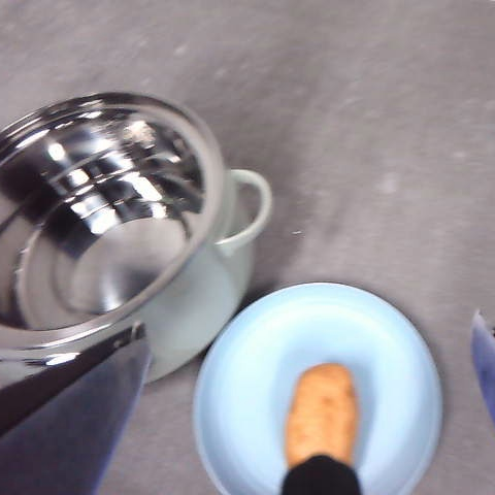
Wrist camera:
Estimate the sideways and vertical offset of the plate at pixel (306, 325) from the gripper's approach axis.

left by 0.6 centimeters / down by 15.2 centimeters

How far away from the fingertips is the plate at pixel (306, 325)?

30.1 centimeters

